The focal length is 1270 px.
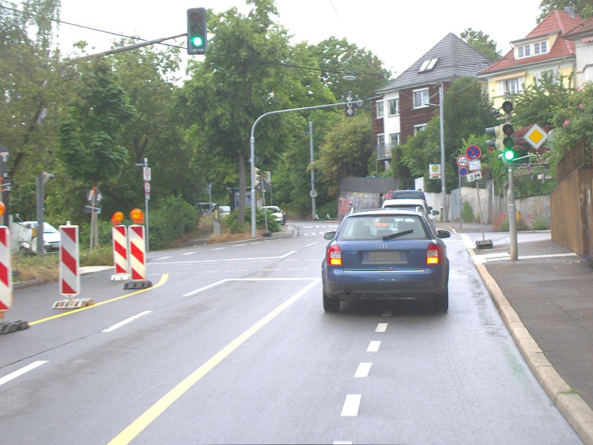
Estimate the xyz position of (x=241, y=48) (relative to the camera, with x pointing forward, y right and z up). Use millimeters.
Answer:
(59254, -2594, 8088)

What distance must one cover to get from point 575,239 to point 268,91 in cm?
3651

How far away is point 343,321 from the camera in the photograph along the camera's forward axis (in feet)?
54.2

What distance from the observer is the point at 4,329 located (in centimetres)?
1551

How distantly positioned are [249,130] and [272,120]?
126 cm

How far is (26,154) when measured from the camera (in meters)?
27.4

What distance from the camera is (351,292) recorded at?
1634 centimetres

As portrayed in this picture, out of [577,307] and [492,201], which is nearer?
[577,307]

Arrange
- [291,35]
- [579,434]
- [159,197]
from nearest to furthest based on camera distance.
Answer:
[579,434]
[159,197]
[291,35]

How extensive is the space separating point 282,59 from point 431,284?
143ft

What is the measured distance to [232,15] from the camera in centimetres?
5940

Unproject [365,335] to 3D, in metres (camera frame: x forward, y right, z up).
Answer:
(15.13, 0.82, -1.33)

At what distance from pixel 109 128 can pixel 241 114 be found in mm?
25277

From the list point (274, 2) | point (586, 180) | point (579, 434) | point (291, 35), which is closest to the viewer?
point (579, 434)

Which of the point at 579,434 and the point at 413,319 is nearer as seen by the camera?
the point at 579,434

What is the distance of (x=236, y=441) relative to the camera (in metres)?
8.29

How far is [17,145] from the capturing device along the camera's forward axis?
2734 centimetres

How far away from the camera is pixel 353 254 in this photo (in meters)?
16.3

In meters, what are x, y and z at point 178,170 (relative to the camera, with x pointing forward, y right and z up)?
(64.55, -5.98, 2.64)

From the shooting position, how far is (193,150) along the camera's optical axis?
200ft

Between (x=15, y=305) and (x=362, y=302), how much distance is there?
441 centimetres

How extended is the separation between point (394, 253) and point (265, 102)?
44.2 meters
